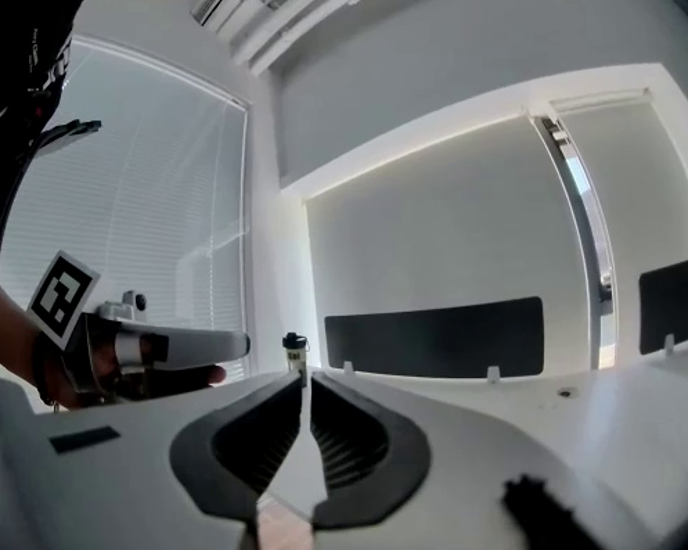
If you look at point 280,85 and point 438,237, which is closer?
point 438,237

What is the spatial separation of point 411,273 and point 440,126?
0.693 metres

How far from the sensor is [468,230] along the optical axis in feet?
2.708

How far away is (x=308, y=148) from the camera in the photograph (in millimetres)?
1116

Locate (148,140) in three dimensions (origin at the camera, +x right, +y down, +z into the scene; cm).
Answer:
(-83.8, -60.1, 57.0)

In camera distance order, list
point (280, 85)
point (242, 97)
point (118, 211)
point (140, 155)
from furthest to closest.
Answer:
point (280, 85), point (242, 97), point (140, 155), point (118, 211)

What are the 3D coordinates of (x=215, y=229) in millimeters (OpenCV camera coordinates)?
(-588, -211, 831)

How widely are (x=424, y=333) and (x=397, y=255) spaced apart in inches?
15.50

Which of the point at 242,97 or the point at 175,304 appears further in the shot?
the point at 242,97

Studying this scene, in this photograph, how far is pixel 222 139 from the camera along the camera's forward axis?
0.901 meters

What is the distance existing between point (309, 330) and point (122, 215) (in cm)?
107.1

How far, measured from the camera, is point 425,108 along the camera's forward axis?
762 mm

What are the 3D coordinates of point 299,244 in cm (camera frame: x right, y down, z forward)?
(-26.5, -18.4, 122.7)

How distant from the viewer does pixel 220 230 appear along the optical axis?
33.63 inches

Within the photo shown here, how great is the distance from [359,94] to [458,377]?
55.09 inches

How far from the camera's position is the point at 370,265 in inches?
41.18

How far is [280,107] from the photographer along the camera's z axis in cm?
130.8

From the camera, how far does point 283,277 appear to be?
109.3 cm

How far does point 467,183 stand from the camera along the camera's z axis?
826mm

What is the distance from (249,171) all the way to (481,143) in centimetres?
117.5

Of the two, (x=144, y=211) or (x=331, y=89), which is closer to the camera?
(x=144, y=211)

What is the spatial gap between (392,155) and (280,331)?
108.4 cm

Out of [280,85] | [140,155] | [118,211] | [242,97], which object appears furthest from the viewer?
[280,85]
